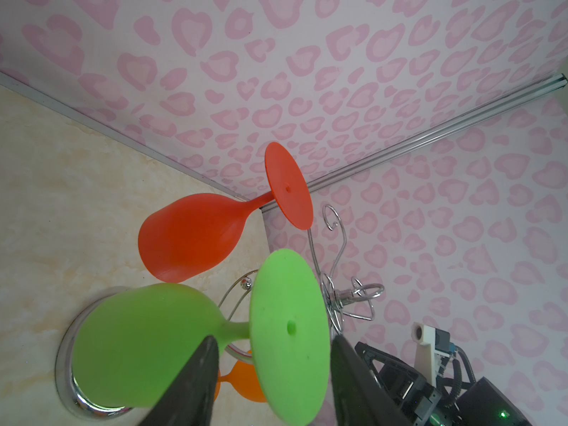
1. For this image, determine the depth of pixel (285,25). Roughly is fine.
Around 15 inches.
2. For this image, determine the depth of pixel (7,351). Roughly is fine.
Around 9 inches.
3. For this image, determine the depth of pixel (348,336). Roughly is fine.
Around 31 inches.
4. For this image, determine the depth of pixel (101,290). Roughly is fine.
Around 13 inches.
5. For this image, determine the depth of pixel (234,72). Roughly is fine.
Around 17 inches.
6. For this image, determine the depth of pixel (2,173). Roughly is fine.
Around 11 inches.
